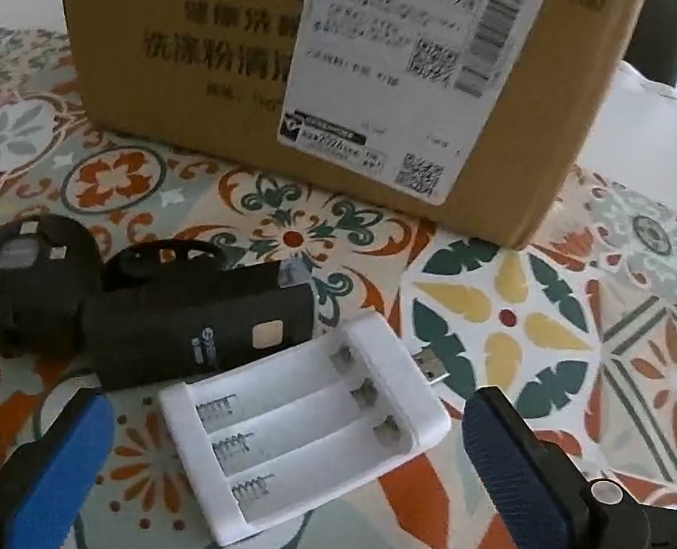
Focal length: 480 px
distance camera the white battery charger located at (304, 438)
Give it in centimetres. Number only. 13.4
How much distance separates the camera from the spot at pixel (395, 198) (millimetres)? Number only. 204
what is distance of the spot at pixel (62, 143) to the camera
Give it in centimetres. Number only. 21.9
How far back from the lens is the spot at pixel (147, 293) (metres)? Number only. 0.134
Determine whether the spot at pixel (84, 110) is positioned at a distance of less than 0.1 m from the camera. No
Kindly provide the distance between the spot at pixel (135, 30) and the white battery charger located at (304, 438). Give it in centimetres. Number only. 17.8
